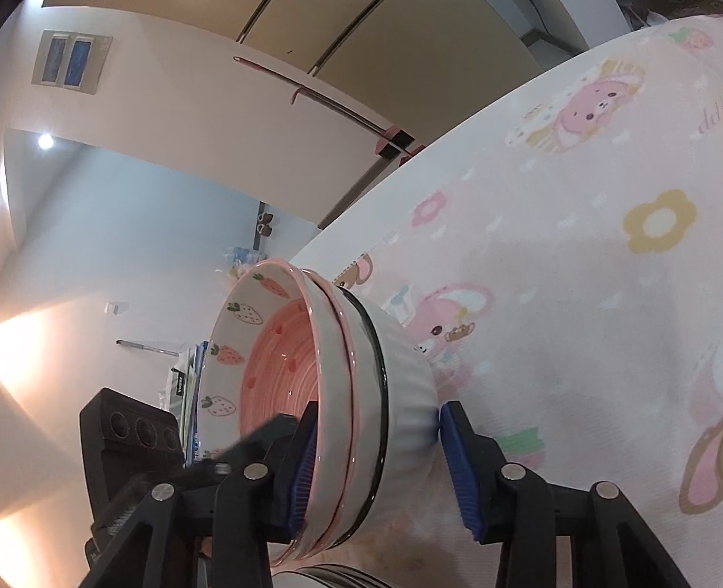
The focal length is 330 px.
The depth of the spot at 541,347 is 0.109 m.
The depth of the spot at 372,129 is 1.186 m.
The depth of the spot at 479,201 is 0.156 m.
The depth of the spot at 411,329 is 0.169 m.
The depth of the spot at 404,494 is 0.094 m.
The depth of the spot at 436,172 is 0.190 m.
